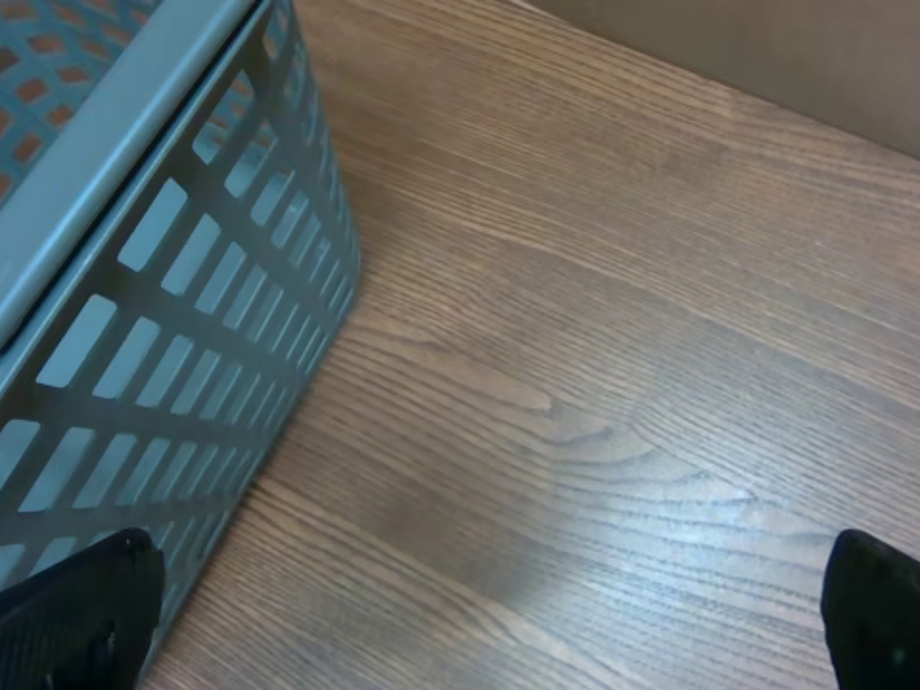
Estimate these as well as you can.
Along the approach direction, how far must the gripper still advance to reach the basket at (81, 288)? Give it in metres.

0.056 m.

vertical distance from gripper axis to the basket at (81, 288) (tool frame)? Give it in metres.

Up 0.024 m.

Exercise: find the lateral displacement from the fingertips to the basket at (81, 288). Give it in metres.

Left 0.088 m.

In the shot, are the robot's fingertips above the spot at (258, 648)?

Yes.

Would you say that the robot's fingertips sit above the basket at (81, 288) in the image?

No.

